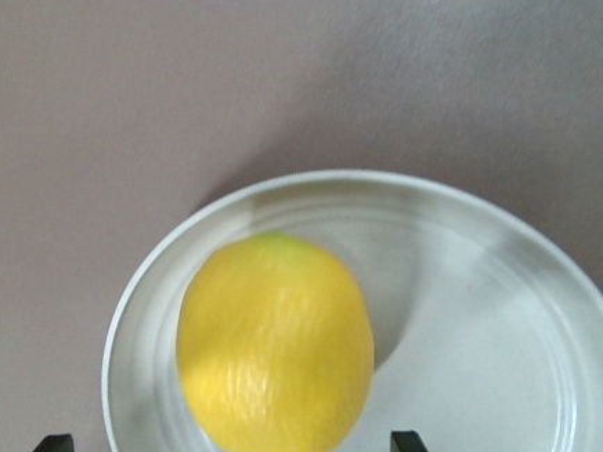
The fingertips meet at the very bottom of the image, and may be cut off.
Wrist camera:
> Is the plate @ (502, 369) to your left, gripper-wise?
No.
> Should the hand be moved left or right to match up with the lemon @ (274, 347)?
Right.
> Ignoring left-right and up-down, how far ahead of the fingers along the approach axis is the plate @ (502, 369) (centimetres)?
Approx. 2.9 centimetres.
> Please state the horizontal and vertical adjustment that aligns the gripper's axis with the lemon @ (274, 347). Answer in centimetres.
Right by 1.2 centimetres, up by 2.7 centimetres.
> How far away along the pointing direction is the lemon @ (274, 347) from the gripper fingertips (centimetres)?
Approx. 0.6 centimetres.
